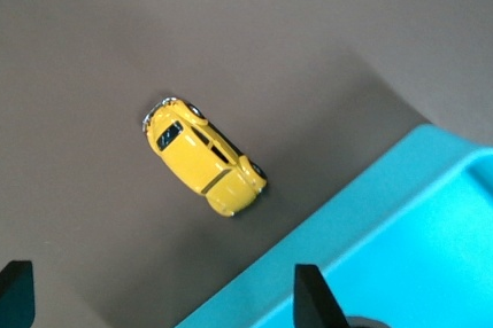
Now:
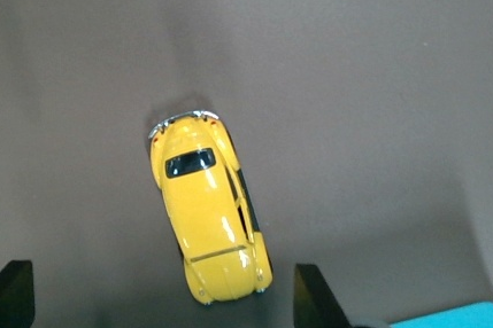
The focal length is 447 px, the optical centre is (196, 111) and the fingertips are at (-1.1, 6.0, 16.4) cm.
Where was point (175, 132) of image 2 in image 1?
[155, 121]
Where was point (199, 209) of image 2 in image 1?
[189, 160]
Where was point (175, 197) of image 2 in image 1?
[171, 160]
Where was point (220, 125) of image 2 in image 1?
[179, 103]
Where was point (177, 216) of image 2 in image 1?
[178, 171]
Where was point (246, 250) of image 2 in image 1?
[234, 171]
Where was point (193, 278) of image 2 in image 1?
[214, 203]
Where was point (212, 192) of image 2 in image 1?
[192, 146]
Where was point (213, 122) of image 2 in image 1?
[173, 103]
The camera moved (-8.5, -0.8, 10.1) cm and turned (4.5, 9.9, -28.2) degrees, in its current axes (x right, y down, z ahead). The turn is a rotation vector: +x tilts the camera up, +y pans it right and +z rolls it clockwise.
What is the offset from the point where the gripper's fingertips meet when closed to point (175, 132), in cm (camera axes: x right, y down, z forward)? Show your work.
In image 1: (155, 121)
Lens distortion: small
Corrected for the turn = (155, 121) rotated by (-4.5, -9.9, 28.2) degrees = (69, 115)
Disparity in x = 69 - 175 = -106 px
Pixels from centre = 69 - 196 = -127 px
Depth = (focal length * move right - pixels from centre * move ahead) / disparity = (447 * (-8.5) - (-127) * 10.1) / (-106) = (-3799.5 - (-1282.7)) / (-106) = -2516.8 / (-106) = 23.7 cm
Right of the camera = (x - centre x) * depth / focal length = (175 - 196) * 23.7 / 447 = -1.1 cm
Down from the camera = (y - centre y) * depth / focal length = (132 - 111) * 23.7 / 447 = 1.1 cm
From the fingertips = (right, down, depth) - fingertips = (-1.1, 1.1, 23.7) - (-1.1, 6.0, 16.4) = (0.0, -4.9, 7.3) cm
Is that point where the fingertips would close? no
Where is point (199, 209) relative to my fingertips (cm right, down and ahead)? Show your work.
In image 1: (189, 160)
Lens distortion: small
Corrected for the turn = (189, 160) rotated by (-4.5, -9.9, 28.2) degrees = (81, 167)
Disparity in x = 81 - 199 = -118 px
Pixels from centre = 81 - 196 = -115 px
Depth = (focal length * move right - pixels from centre * move ahead) / disparity = (447 * (-8.5) - (-115) * 10.1) / (-118) = (-3799.5 - (-1161.5)) / (-118) = -2638 / (-118) = 22.4 cm
Right of the camera = (x - centre x) * depth / focal length = (199 - 196) * 22.4 / 447 = 0.2 cm
Down from the camera = (y - centre y) * depth / focal length = (209 - 111) * 22.4 / 447 = 4.9 cm
From the fingertips = (right, down, depth) - fingertips = (0.2, 4.9, 22.4) - (-1.1, 6.0, 16.4) = (1.3, -1.1, 6.0) cm
Is that point where the fingertips would close? no
